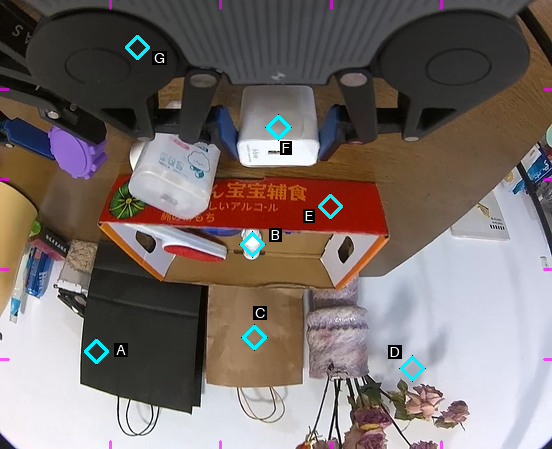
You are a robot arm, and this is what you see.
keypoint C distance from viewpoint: 48.0 centimeters
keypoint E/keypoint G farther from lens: keypoint E
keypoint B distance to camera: 38.4 centimeters
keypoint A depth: 36.6 centimeters
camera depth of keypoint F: 12.4 centimeters
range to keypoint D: 53.3 centimeters
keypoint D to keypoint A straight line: 75.2 centimeters
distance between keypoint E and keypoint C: 34.7 centimeters
